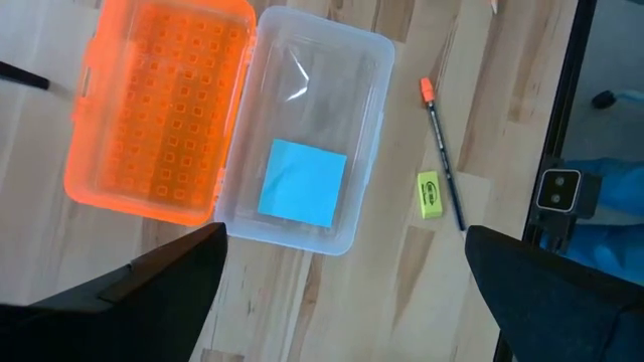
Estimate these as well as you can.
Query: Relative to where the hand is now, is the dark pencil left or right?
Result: right
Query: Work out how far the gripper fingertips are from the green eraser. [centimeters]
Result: 26.0 cm
